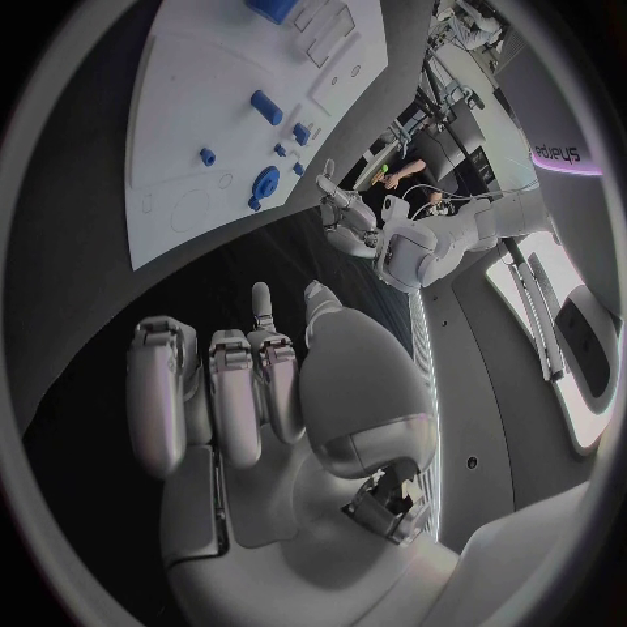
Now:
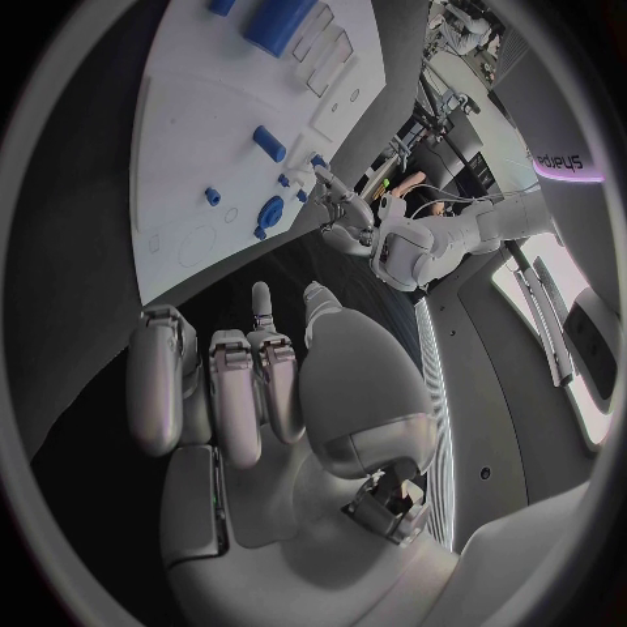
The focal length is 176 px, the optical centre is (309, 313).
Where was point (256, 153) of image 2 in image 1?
[253, 117]
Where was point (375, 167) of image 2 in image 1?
[374, 151]
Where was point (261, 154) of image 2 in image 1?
[258, 119]
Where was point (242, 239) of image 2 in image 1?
[236, 208]
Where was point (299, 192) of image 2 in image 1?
[296, 165]
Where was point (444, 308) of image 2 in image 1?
[437, 299]
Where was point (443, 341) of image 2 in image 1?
[435, 331]
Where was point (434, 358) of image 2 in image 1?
[425, 346]
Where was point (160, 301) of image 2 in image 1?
[151, 269]
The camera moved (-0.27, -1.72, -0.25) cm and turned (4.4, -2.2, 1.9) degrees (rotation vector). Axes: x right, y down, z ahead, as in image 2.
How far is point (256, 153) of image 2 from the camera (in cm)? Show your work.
In image 1: (253, 117)
Lens distortion: too large to triangulate
Depth ≈ 16.6 cm
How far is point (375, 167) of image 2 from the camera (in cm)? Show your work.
In image 1: (374, 151)
Lens distortion: too large to triangulate
Depth ≈ 149.9 cm
